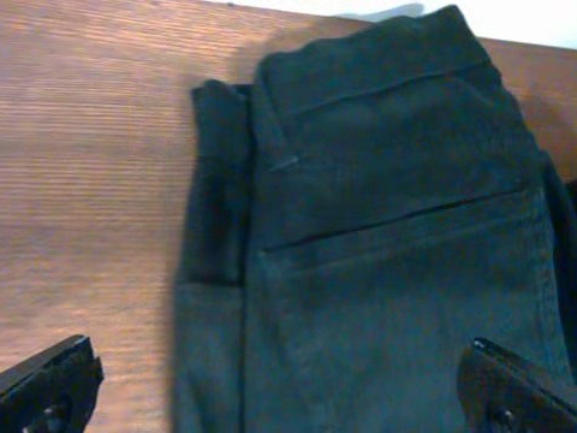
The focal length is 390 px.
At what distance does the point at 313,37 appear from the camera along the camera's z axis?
0.266 m

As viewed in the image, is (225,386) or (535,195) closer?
(225,386)

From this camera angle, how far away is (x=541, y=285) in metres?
0.216

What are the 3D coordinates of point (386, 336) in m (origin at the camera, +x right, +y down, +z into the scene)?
(0.048, 0.058, 0.191)

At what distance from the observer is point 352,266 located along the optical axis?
19.6 centimetres

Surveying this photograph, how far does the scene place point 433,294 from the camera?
202 millimetres

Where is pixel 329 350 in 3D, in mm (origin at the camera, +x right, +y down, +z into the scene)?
(19, 63, 185)

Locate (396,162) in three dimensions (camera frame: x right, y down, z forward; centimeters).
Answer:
(5.9, -2.9, 21.7)

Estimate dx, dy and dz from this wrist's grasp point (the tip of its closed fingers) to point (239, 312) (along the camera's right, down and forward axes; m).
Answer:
(-0.021, 0.012, 0.095)

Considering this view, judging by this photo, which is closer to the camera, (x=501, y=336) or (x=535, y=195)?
(x=501, y=336)

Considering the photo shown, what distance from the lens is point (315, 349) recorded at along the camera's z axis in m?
0.183

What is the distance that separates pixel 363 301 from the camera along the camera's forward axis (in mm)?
193

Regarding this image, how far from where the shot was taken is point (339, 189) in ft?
0.679

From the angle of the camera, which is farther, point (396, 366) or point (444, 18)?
point (444, 18)

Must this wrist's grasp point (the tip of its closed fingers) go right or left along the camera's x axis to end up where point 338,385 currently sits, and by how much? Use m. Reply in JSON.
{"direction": "right", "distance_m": 0.026}

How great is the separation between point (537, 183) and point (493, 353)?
0.185 meters

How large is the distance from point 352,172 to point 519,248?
103 millimetres

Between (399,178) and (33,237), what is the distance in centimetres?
19.0

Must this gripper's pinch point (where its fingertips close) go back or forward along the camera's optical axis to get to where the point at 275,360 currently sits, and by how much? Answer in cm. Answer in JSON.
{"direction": "forward", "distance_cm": 8.6}

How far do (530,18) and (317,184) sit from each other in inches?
8.89

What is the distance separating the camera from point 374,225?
205 mm

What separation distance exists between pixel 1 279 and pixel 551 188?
30.8 centimetres

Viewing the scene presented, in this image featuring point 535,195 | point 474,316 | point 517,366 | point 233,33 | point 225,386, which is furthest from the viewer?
point 233,33

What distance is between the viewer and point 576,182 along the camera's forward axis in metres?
0.267

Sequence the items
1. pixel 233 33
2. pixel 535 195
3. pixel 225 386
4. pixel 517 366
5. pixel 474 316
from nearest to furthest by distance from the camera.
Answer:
1. pixel 517 366
2. pixel 225 386
3. pixel 474 316
4. pixel 535 195
5. pixel 233 33

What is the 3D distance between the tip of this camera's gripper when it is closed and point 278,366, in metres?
0.093

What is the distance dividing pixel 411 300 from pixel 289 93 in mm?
128
